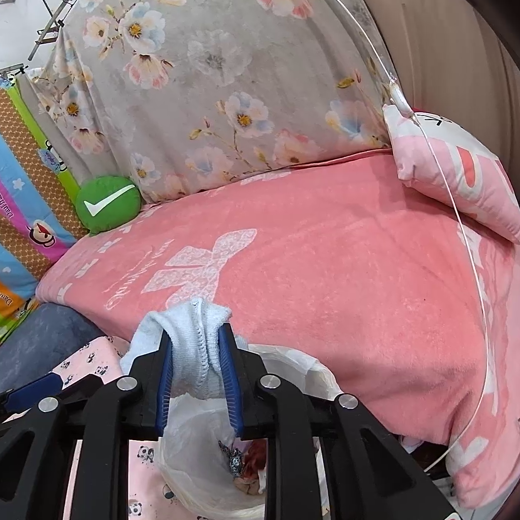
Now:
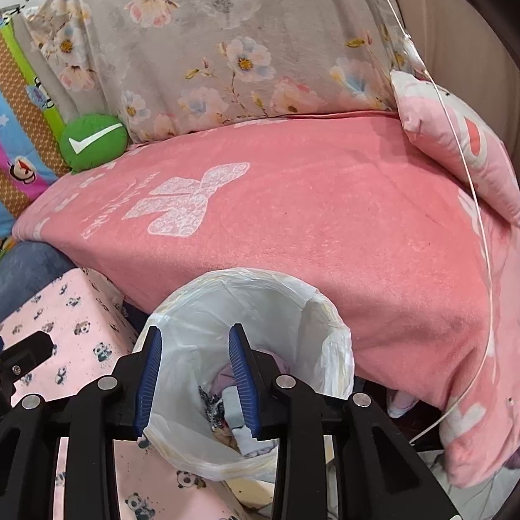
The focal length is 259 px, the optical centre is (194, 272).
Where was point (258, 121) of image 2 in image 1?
[263, 176]
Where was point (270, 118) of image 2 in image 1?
[274, 171]
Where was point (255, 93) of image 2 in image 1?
[257, 148]
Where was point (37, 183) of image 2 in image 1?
[56, 245]
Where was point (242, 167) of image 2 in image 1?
[250, 234]
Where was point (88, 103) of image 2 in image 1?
[100, 165]
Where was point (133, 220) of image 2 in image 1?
[151, 294]
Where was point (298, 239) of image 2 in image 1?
[300, 312]
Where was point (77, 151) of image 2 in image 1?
[93, 214]
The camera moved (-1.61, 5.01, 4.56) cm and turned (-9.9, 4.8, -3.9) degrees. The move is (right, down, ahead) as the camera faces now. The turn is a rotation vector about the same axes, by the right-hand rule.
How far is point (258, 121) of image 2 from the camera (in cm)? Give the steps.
In image 1: (263, 176)
Lens distortion: too large to triangulate
Depth by eye ≈ 77.6 cm
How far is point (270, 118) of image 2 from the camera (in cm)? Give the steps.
In image 1: (274, 171)
Lens distortion: too large to triangulate
Depth by eye ≈ 76.7 cm
